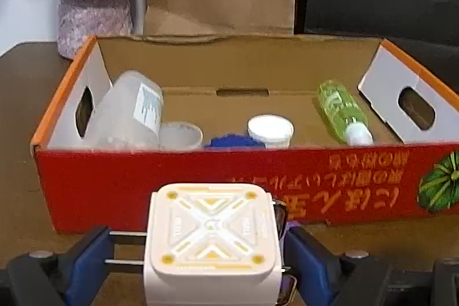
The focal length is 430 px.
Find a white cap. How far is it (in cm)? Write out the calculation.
Position in the image: (269, 129)
Opposite edges: (248, 123), (291, 138)
Apparent span = sqrt((291 - 248)^2 + (138 - 123)^2) = 46 px
Actual span ≈ 4.1 cm
Depth = focal length * actual span / apparent span = 430 * 4.1 / 46 = 38.3 cm
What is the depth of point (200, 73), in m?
0.475
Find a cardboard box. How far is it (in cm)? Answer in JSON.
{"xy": [426, 163], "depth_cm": 27.0}
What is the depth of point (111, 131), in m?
0.300
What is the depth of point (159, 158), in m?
0.252
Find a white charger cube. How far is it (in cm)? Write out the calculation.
Position in the image: (211, 265)
Opposite edges: (144, 253), (281, 253)
Apparent span = 281 - 144 = 137 px
Actual span ≈ 4.1 cm
Depth = focal length * actual span / apparent span = 430 * 4.1 / 137 = 12.9 cm
